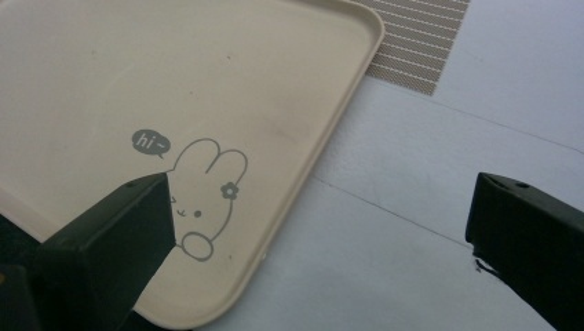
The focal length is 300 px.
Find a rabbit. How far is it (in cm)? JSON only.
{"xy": [205, 175], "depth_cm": 19.7}
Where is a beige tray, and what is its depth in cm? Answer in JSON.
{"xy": [196, 88], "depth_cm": 23.4}
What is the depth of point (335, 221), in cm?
17.9
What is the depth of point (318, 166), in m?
0.197
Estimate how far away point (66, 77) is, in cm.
25.0
